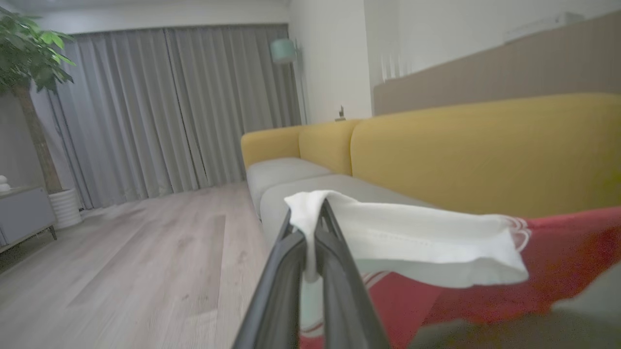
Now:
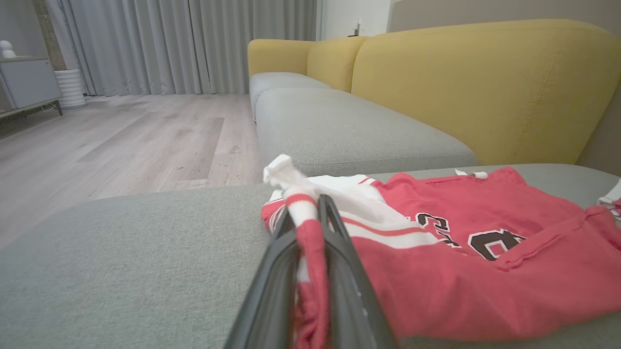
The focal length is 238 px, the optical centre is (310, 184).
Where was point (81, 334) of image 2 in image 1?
out of view
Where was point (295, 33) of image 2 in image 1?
[282, 118]
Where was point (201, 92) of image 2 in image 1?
[198, 187]
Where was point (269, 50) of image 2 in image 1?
[261, 140]
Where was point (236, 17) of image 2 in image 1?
[225, 115]
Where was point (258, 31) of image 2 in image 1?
[247, 121]
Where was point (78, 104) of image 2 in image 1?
[74, 223]
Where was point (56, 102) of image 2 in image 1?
[50, 226]
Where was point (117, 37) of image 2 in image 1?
[113, 150]
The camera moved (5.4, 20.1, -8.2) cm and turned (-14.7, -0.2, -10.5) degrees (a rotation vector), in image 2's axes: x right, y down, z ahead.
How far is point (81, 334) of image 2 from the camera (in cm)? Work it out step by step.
Match in image 1: out of view, so can't triangulate
Depth by eye: about 15.3 cm
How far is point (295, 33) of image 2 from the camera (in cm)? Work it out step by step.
Match in image 1: (282, 118)
Lens distortion: small
Without the rotation = (282, 118) rotated by (14.7, 0.2, 10.5) degrees = (300, 41)
Parallax in y = 41 - 33 = 8 px, too small to triangulate
Depth by eye: about 318.8 cm
